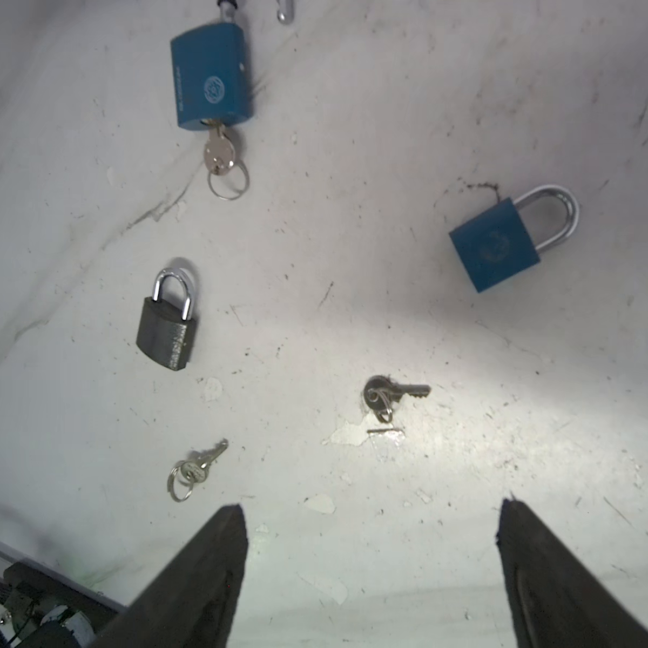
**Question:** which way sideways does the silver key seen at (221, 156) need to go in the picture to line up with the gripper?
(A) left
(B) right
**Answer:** (B)

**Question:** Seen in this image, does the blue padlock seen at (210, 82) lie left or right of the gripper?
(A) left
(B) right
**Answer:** (A)

